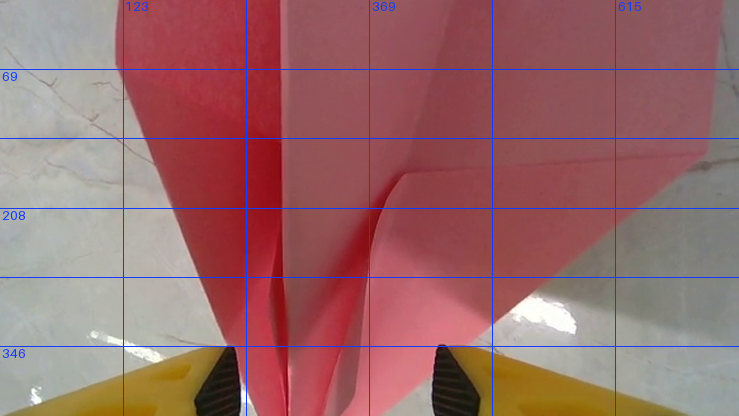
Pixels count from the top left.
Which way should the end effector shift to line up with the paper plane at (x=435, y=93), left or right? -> right
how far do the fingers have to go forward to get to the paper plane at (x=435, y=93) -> 0.027m
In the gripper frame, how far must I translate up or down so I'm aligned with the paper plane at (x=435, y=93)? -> up: 0.045m
